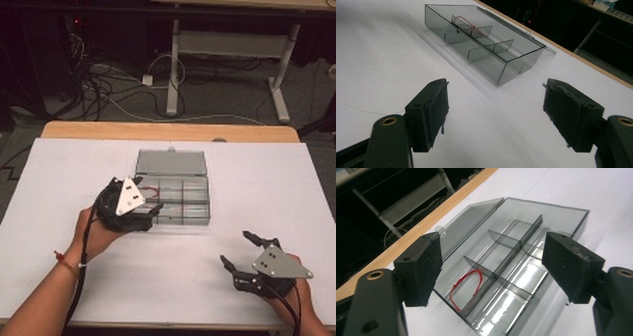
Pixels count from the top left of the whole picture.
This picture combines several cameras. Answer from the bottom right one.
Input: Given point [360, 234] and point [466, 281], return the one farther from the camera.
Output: Point [360, 234].
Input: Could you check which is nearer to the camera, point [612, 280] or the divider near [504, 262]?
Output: Point [612, 280].
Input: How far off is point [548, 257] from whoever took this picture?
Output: Approx. 106 mm.
